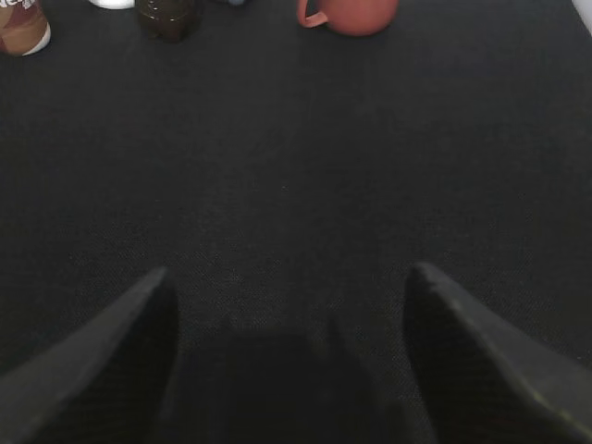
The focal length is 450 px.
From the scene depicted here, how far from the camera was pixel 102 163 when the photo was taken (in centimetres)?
32.0

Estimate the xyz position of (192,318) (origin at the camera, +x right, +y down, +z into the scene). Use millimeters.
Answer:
(-59, 64, 257)

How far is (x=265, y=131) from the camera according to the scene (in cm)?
34.2

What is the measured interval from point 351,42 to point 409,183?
165mm

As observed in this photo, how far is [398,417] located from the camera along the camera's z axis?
9.00 inches

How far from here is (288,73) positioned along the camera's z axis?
1.253ft

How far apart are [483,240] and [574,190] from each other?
0.082 metres

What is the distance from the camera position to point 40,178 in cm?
31.1

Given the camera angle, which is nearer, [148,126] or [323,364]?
[323,364]

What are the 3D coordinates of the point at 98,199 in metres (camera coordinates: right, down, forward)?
(-0.132, -0.004, 0.302)

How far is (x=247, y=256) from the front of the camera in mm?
280

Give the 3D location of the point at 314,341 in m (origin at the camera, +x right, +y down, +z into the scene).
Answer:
(0.009, 0.075, 0.250)

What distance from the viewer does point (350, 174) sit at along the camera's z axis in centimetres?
31.9

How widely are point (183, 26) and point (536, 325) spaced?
33.7cm

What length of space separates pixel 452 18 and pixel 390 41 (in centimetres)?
7.2

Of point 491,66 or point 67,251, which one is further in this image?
point 491,66

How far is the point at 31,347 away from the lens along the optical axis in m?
0.243

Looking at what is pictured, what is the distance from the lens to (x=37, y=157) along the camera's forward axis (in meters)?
0.323

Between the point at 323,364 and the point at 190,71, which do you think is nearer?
the point at 323,364

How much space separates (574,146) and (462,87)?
0.310ft

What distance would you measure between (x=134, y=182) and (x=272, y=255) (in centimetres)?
11.1
